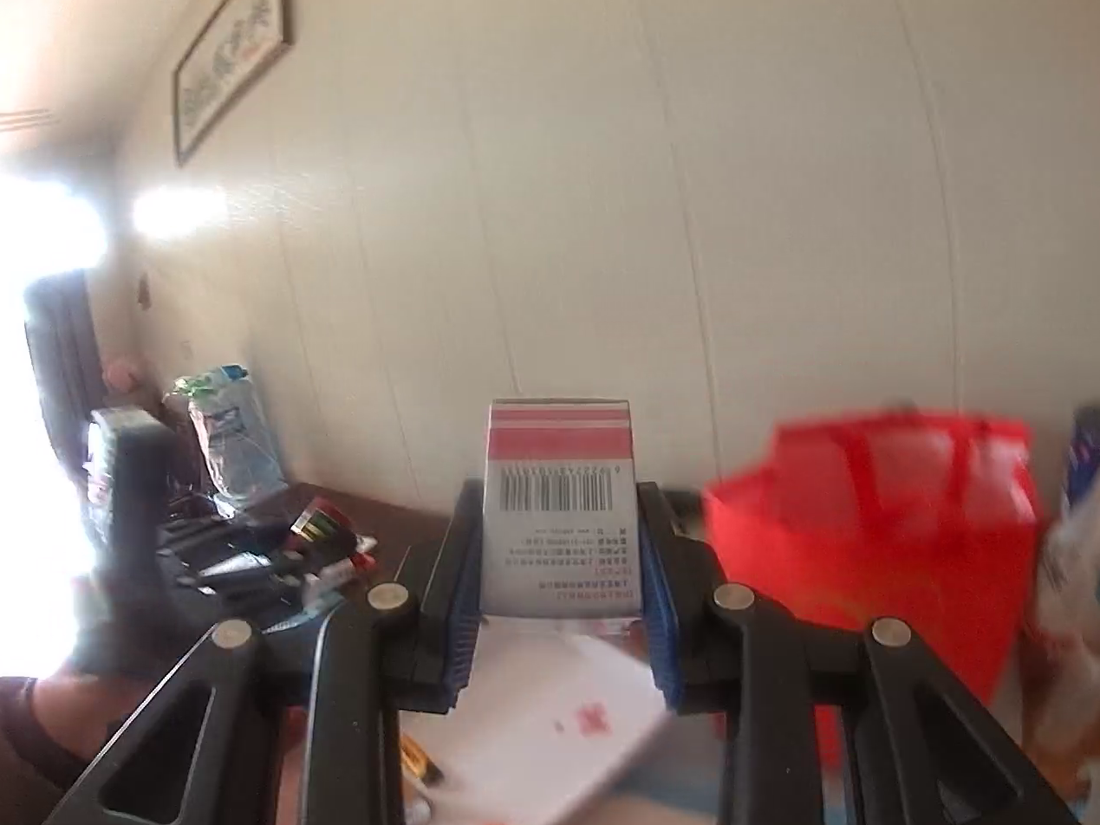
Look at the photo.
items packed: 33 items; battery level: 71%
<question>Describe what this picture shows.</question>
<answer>A view from a gripper in a bright room with a pale wall, where cluttered items sit around and a small printed box is in front of the camera.</answer>
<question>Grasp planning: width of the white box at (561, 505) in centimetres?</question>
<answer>About 3.3cm.</answer>
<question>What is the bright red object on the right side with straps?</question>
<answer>A red bag</answer>
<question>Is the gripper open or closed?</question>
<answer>It is partly open, with its jaws closed around a box.</answer>
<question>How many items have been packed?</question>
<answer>33 items</answer>
